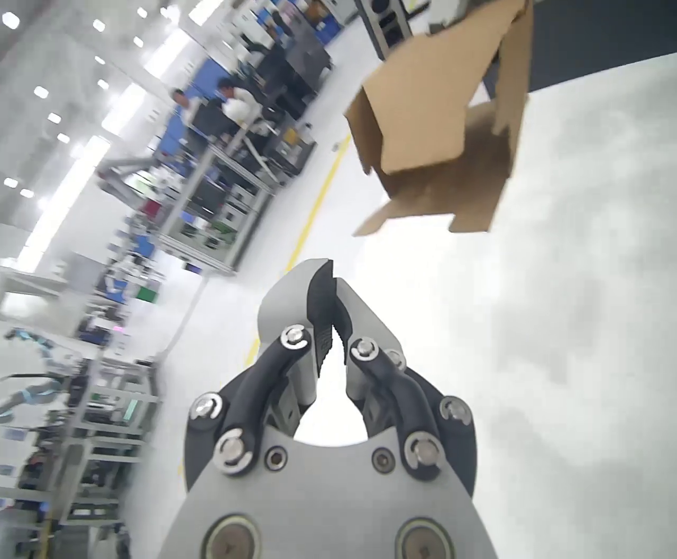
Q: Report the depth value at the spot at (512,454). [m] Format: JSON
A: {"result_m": 0.28}
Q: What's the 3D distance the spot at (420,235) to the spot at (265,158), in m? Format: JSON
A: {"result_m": 2.92}
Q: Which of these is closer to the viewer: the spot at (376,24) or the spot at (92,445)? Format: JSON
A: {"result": "spot at (376,24)"}
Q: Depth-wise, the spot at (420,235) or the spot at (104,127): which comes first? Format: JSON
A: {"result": "spot at (420,235)"}
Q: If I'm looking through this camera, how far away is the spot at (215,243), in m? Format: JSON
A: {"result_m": 2.83}
